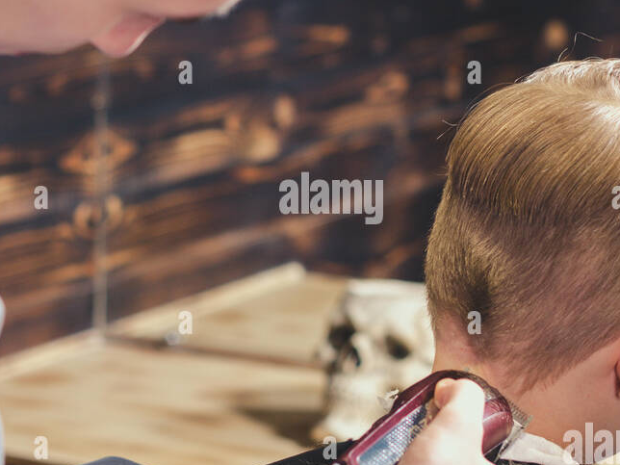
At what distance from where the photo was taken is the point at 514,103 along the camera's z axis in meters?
0.92

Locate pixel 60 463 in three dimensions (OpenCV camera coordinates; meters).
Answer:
(-0.31, 0.28, 1.50)

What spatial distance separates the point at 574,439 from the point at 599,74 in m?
0.28

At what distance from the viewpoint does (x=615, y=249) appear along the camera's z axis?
883 millimetres

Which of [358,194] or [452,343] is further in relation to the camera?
[358,194]

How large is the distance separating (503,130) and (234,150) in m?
1.47

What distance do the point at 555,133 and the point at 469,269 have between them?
121 millimetres

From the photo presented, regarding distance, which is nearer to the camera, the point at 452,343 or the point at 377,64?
the point at 452,343

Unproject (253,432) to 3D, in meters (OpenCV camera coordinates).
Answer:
(-0.08, 0.27, 1.68)

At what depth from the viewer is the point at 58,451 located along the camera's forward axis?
5.09 ft

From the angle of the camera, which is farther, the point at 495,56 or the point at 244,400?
the point at 495,56

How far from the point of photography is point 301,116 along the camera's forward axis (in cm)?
251

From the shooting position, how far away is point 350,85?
2627mm

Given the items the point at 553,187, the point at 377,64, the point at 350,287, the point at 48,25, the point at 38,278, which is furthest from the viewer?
the point at 377,64

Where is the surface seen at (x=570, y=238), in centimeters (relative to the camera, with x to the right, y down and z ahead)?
(19, 0, 88)

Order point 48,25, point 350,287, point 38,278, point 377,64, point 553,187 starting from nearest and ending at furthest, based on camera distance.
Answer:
point 48,25
point 553,187
point 350,287
point 38,278
point 377,64

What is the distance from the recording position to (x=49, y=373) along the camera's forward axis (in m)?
1.93

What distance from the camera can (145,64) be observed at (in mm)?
2102

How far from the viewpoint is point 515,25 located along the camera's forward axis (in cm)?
281

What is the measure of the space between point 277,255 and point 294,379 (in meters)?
0.61

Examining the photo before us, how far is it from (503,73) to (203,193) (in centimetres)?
87

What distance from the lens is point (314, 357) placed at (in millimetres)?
1971

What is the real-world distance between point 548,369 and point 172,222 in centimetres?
140
